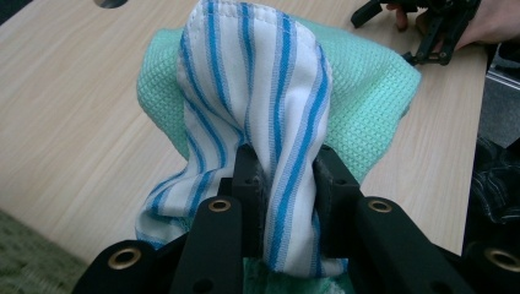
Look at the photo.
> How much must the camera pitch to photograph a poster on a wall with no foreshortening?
66°
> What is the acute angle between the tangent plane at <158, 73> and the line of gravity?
58°
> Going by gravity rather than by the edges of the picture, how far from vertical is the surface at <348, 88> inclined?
45°
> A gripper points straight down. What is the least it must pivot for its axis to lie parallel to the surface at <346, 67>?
69°
